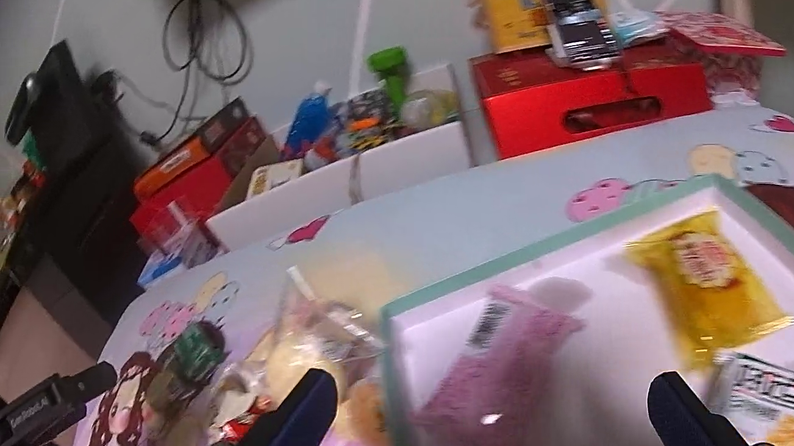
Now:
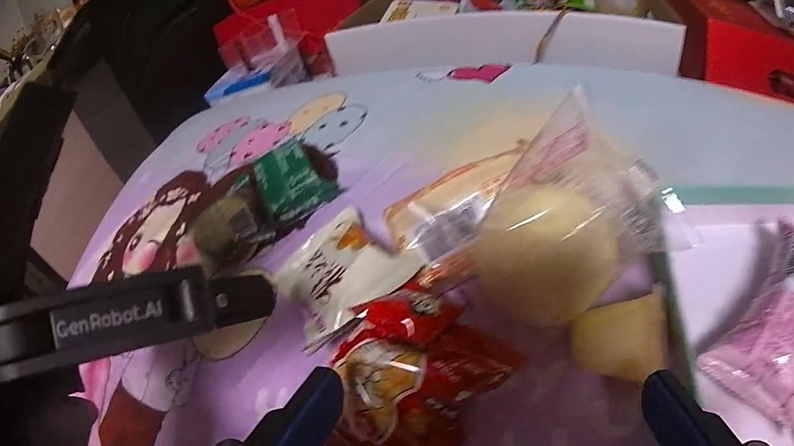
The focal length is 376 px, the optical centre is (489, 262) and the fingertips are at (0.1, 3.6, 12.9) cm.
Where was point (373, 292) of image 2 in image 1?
[232, 417]
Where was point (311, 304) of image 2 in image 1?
[209, 430]
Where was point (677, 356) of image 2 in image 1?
[386, 424]
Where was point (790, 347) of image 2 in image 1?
[461, 401]
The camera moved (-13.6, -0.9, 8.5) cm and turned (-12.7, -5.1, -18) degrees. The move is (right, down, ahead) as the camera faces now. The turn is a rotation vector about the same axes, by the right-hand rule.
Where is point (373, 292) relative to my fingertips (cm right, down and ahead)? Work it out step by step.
Match in image 1: (232, 417)
Lens distortion: too large to triangulate
Estimated depth ≈ 15.6 cm
Right of the camera ≈ -5.0 cm
Down from the camera ≈ 1.3 cm
From the fingertips = (right, down, depth) - fingertips = (-5.0, 1.3, 15.6) - (0.1, 3.6, 12.9) = (-5.1, -2.3, 2.7) cm
Between the fingers? no
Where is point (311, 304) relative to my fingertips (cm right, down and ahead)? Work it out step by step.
Match in image 1: (209, 430)
Lens distortion: too large to triangulate
Estimated depth ≈ 15.8 cm
Right of the camera ≈ -8.2 cm
Down from the camera ≈ 1.9 cm
From the fingertips = (right, down, depth) - fingertips = (-8.2, 1.9, 15.8) - (0.1, 3.6, 12.9) = (-8.3, -1.7, 2.9) cm
Between the fingers? no
